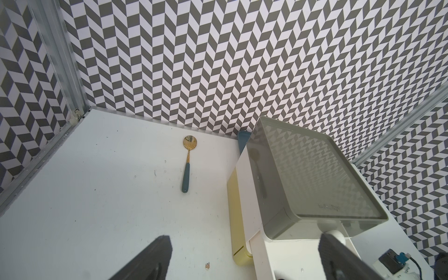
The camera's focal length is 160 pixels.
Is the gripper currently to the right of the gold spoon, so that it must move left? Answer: yes
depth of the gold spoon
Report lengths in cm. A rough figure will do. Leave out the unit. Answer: 48
